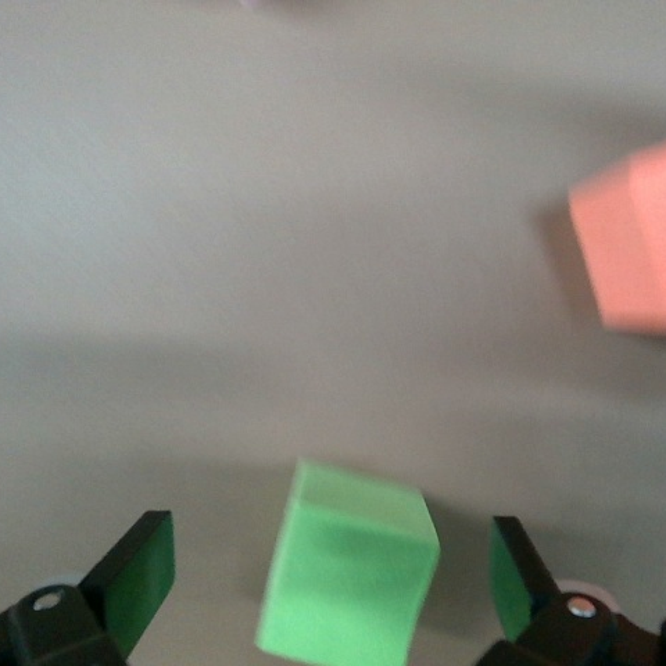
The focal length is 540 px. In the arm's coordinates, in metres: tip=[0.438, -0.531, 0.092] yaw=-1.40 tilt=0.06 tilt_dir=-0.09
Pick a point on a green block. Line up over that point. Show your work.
Green block: pixel (357, 548)
Going straight down, the gripper lands at: (342, 459)
Gap right in the picture ~ 0.007 m
Gap up in the picture ~ -0.018 m
Picture right, in the arm's axes = (cos(yaw), sin(yaw)) = (cos(-1.40), sin(-1.40)) = (0.170, -0.985)
Picture up, in the arm's axes = (-sin(yaw), cos(yaw)) = (0.985, 0.170)
Move = gap right * picture right + gap up * picture up = 0.007 * (0.170, -0.985) + (-0.018) * (0.985, 0.170) = (-0.017, -0.010) m
Target = tip + move = (0.438, -0.531) + (-0.017, -0.010) = (0.421, -0.541) m
Length of the move = sqrt((-0.017)**2 + (-0.010)**2) = 0.01972 m
Lined up already (within 0.02 m)? 0.01972 < 0.02, so yes
